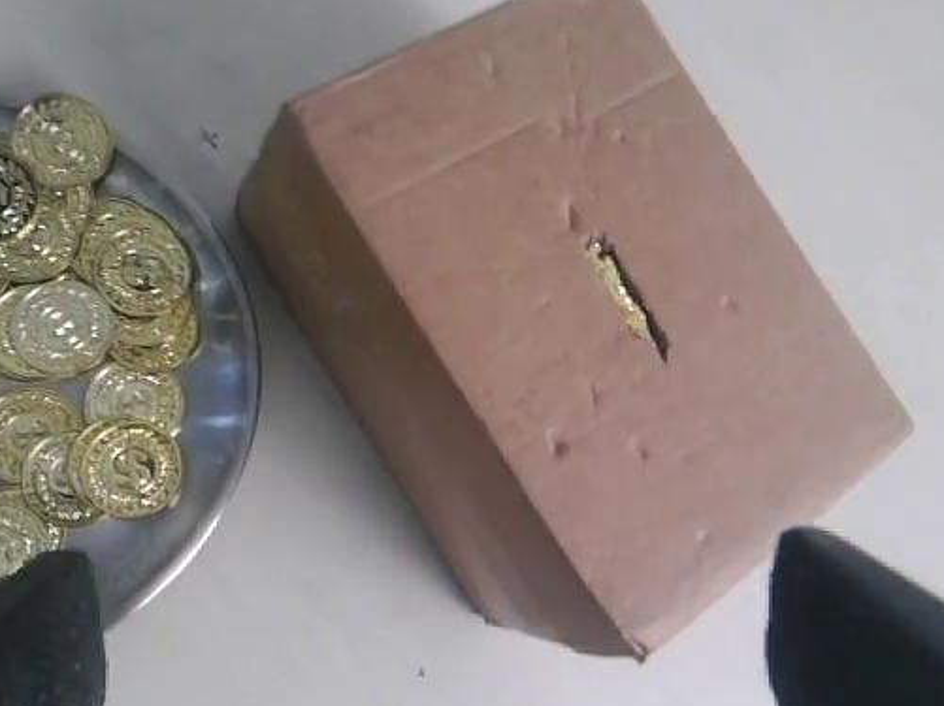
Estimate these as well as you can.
Input: Would a person carrying the silver plate @ 140,556 over to the box @ 586,347 have to move it toward the right or the left side of the photo?
A: right
B: left
Output: A
Input: If someone slid the silver plate @ 140,556 over to the box @ 586,347, would it travel up or down in the frame?
A: up
B: down
Output: A
Input: Is the box @ 586,347 narrower than a width of 0.33 m?
A: No
B: Yes
Output: B
